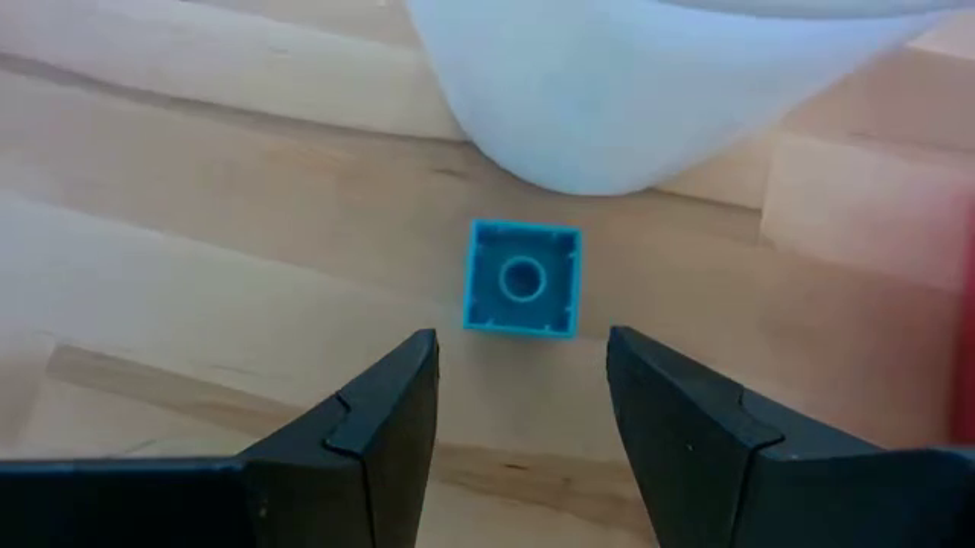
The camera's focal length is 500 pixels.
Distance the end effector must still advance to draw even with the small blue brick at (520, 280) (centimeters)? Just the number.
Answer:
4.0
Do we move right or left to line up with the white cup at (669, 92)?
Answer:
right
